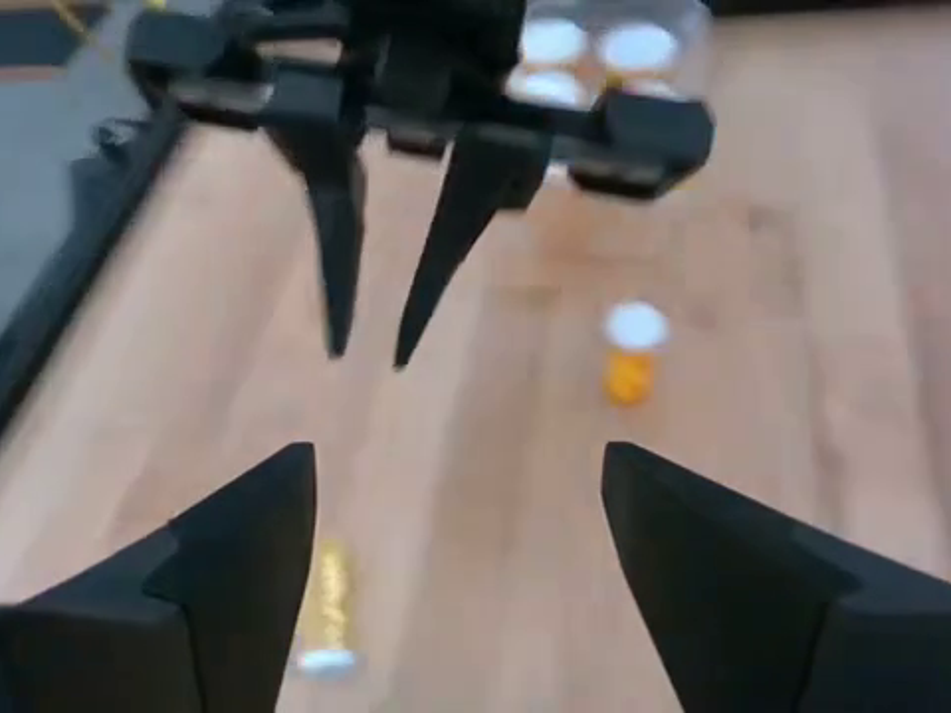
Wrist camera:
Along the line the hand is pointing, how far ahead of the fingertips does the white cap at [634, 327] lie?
~20 cm

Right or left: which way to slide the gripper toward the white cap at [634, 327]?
right

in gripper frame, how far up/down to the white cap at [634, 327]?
3 cm down

